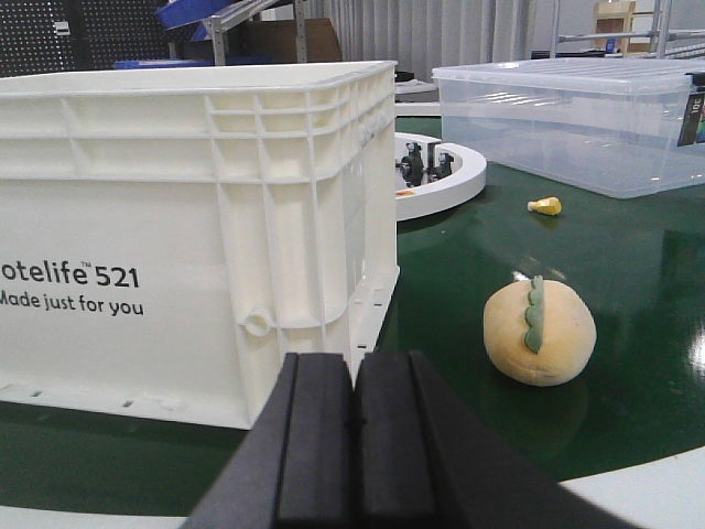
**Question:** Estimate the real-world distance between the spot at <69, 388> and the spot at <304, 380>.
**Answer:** About 0.370 meters

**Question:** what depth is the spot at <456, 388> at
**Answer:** About 0.404 meters

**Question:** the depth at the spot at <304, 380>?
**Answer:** About 0.099 meters

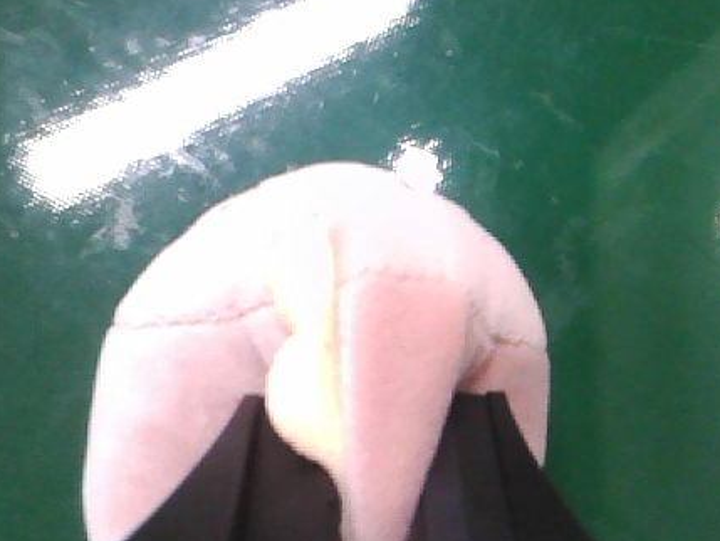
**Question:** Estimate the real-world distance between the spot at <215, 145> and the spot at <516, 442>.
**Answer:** About 0.114 meters

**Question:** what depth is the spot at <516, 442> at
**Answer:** About 0.102 meters

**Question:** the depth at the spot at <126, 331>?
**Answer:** About 0.127 meters

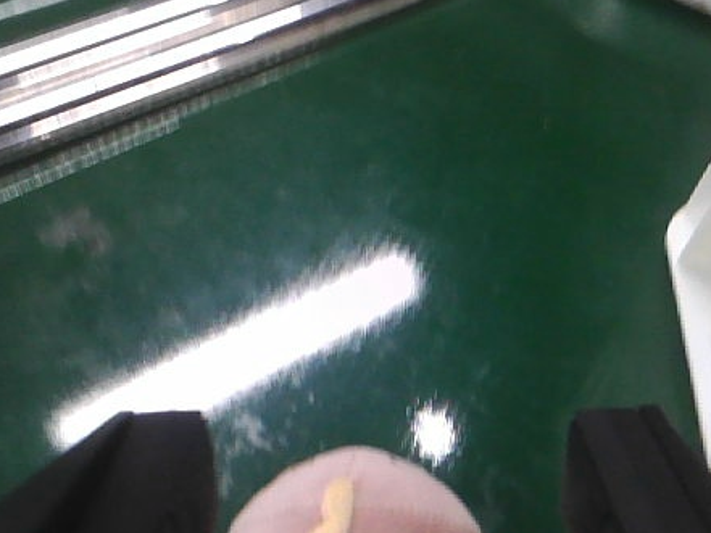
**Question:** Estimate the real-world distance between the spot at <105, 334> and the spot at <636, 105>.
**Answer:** About 0.285 meters

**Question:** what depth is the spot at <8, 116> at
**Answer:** About 0.408 meters

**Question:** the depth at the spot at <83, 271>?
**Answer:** About 0.356 meters

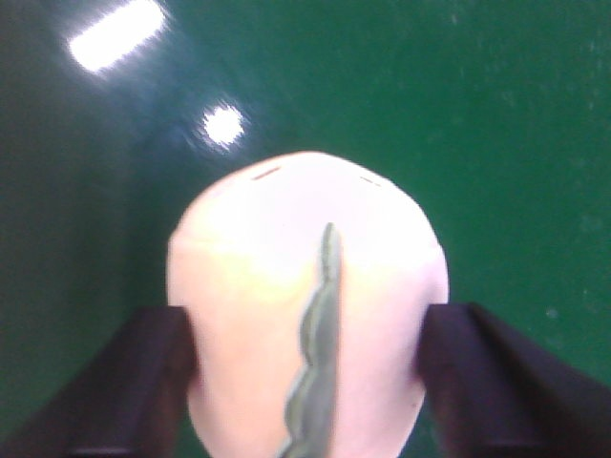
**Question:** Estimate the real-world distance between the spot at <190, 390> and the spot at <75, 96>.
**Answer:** About 0.121 meters

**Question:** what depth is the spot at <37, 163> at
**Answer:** About 0.168 meters

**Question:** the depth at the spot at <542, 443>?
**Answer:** About 0.069 meters

